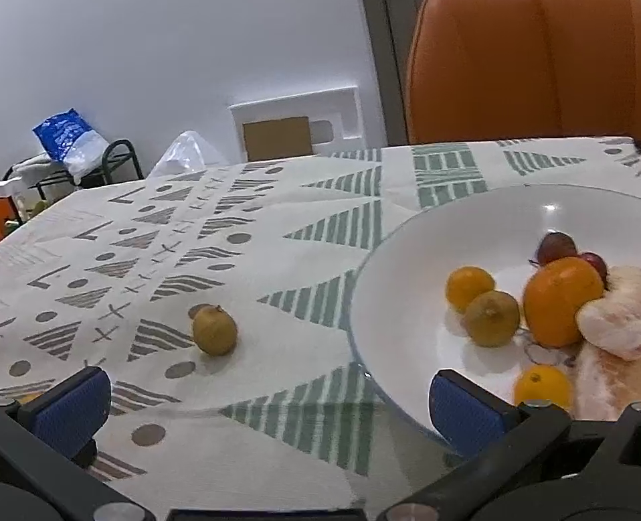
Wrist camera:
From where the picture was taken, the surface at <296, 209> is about 0.392 m away.
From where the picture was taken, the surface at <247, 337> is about 0.268 m away.
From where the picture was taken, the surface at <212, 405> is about 0.228 m away.
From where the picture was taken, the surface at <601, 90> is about 0.613 m away.
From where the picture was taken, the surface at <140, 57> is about 1.636 m away.
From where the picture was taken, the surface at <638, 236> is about 0.238 m away.
